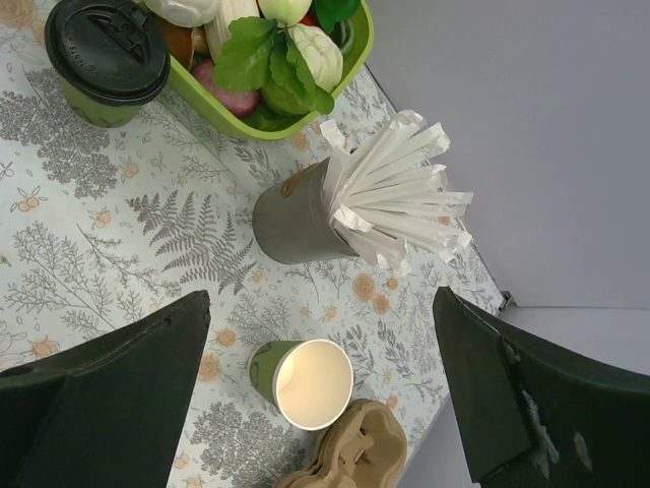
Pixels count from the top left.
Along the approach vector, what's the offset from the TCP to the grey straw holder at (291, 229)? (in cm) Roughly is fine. Along where the gripper points, the separation between its tips and the grey straw holder is 20 centimetres.
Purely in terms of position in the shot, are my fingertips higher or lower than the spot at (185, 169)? In the shot, the fingertips appear lower than the spot at (185, 169).
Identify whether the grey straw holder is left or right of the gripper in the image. With respect to the fingers, the grey straw holder is located on the left.
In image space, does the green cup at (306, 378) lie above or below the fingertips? In the image, the green cup at (306, 378) is below the fingertips.
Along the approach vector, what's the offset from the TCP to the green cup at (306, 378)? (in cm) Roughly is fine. In the gripper's forward direction, the gap from the tips to the green cup at (306, 378) measures 8 centimetres.
